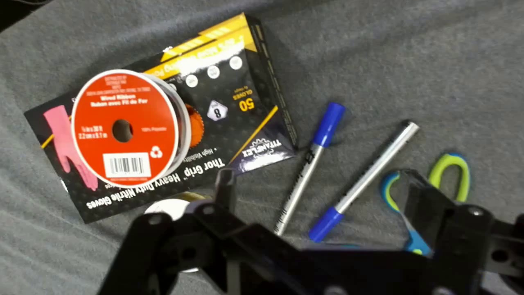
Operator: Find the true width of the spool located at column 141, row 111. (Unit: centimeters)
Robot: Looks like 10.1 cm.
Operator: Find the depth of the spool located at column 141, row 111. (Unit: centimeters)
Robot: I'd estimate 24.7 cm.
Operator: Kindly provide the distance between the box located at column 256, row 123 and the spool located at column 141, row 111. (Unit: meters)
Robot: Roughly 0.097 m.
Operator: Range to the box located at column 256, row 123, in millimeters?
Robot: That's 272 mm.
